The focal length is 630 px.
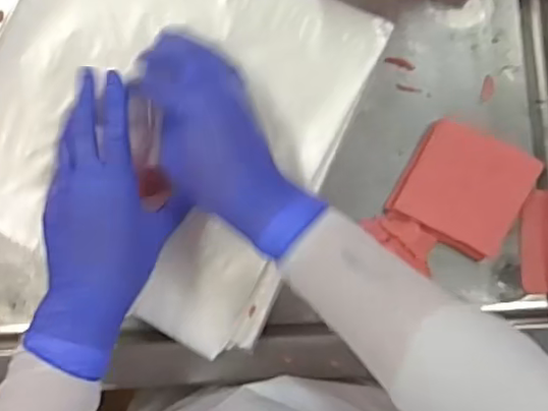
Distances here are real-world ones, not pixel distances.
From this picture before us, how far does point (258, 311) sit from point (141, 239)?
0.12m

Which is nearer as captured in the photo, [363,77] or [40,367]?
[40,367]

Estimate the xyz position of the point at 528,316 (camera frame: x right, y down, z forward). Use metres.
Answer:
(0.209, 0.091, 0.592)

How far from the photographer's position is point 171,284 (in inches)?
19.74

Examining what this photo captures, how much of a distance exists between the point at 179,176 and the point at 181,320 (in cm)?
13.4

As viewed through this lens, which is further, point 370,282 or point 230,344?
point 230,344

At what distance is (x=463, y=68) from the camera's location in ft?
1.87

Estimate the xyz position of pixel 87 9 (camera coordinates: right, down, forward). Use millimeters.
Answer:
(-154, -162, 488)

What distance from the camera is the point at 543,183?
1.885ft

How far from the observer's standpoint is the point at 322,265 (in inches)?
15.71

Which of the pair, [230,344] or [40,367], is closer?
[40,367]

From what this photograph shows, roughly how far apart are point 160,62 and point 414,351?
0.803 feet

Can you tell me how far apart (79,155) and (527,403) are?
0.977 feet

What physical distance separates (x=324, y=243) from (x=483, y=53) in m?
0.27

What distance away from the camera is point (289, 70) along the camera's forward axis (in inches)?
19.58

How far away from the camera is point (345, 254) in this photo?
15.65 inches

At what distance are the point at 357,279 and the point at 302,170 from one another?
12.7cm

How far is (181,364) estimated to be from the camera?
0.54m

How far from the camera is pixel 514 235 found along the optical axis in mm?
575

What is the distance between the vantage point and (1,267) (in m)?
0.57

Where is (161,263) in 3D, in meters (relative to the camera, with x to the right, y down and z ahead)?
(-0.091, 0.047, 0.502)
